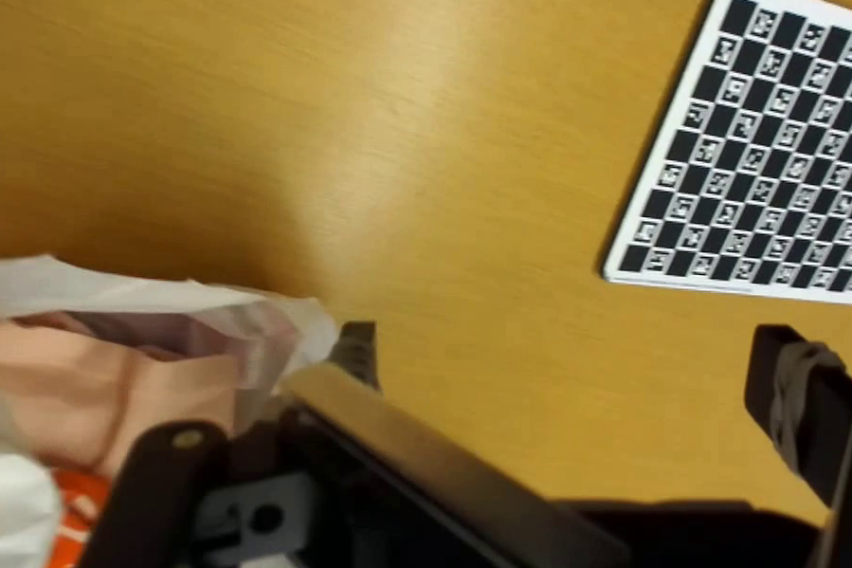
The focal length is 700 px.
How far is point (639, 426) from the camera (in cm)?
55.7
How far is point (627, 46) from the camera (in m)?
0.394
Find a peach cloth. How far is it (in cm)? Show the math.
Pixel: (91, 391)
Opposite edges: (69, 467), (100, 340)
Span in pixels = sqrt((100 - 69)^2 + (467 - 340)^2) = 131 px
True span ≈ 6.1 cm
Depth = focal length * true span / span in pixels = 700 * 6.1 / 131 = 32.6 cm
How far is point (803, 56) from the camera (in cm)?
42.6
